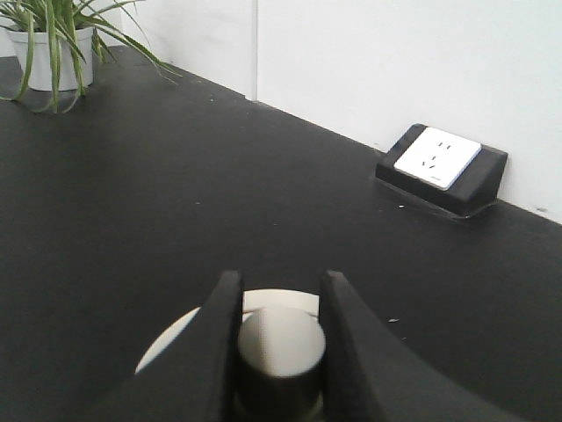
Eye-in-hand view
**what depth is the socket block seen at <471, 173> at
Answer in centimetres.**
About 57 cm from the camera.

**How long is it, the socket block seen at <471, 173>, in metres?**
It's about 0.15 m long.

